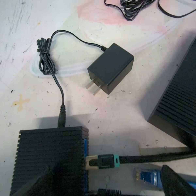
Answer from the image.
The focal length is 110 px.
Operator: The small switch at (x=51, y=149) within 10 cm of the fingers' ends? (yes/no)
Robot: yes
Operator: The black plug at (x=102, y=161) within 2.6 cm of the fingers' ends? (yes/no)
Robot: yes
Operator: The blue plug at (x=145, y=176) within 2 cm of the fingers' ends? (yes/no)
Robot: no
